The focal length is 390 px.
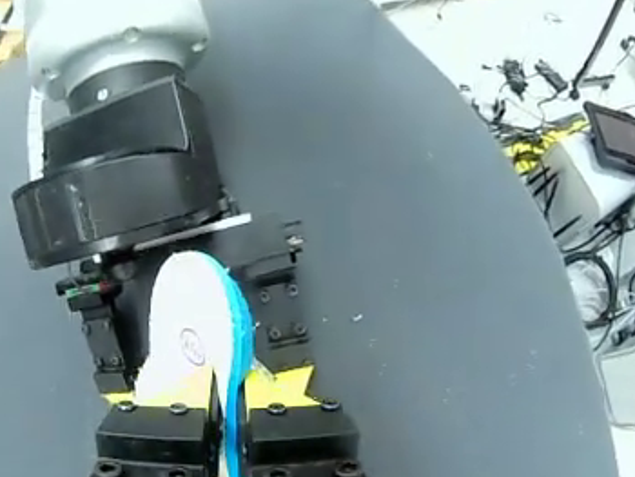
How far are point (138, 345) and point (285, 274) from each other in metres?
0.10

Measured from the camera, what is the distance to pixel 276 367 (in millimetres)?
177

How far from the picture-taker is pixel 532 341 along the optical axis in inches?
8.51

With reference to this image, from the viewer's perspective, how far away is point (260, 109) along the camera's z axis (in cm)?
28.4

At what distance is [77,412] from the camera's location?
0.636 ft

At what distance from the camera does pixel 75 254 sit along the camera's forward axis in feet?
0.32

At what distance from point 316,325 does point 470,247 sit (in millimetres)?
113

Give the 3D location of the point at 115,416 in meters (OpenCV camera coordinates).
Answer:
(-0.044, 0.042, 0.073)

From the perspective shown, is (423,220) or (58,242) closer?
(58,242)

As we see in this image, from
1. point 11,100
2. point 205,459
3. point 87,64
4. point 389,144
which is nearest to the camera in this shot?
point 205,459

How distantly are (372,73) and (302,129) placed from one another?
0.281 ft

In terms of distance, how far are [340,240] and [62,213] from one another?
0.17 meters

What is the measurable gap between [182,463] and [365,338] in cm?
15.9

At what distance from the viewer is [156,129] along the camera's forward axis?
0.14 metres

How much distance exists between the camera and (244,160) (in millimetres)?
265

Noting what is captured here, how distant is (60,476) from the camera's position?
6.87 inches

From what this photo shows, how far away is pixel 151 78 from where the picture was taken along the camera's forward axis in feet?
0.47

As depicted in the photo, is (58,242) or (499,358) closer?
(58,242)

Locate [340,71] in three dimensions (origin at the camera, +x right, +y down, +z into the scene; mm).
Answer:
(24, -138, 300)

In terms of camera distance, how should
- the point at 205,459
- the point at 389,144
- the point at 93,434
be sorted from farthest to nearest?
the point at 389,144 > the point at 93,434 > the point at 205,459

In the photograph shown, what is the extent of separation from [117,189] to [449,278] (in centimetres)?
19.8

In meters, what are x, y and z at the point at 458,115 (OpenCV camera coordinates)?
(0.116, -0.095, 0.282)

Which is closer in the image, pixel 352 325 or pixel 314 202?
pixel 352 325
